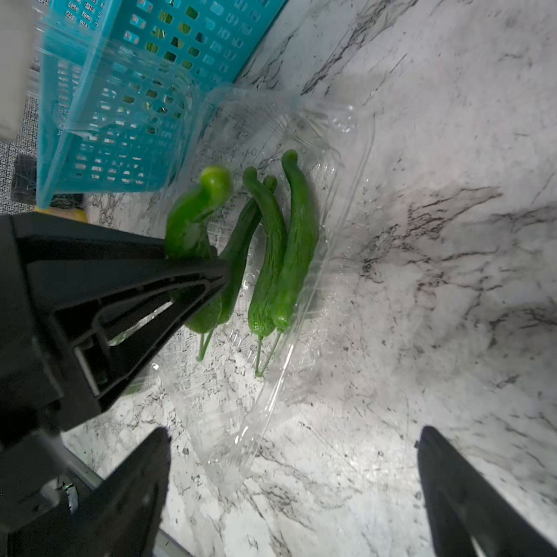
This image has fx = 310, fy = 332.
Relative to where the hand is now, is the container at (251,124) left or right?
Left.
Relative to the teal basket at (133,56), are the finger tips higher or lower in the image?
Lower.
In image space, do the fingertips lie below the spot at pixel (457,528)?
No.
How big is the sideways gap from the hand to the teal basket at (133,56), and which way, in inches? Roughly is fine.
4 inches to the left.
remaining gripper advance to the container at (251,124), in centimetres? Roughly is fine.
Around 21 centimetres.
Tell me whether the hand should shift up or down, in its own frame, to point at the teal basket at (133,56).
Up.
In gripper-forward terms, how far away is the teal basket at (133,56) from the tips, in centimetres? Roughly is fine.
Around 18 centimetres.
